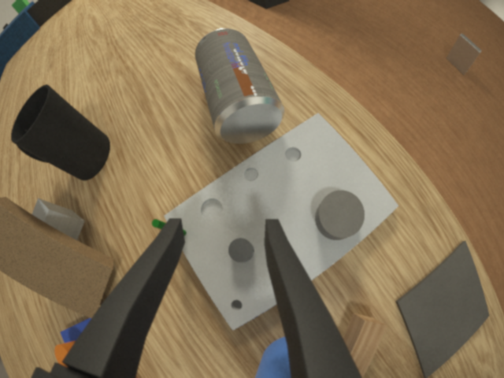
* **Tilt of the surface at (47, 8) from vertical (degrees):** 0
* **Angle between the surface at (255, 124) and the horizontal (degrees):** 90
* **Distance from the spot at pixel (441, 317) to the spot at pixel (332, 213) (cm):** 17
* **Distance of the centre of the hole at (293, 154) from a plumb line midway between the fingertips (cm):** 9
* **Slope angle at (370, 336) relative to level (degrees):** 0
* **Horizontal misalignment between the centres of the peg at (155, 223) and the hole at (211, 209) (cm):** 3
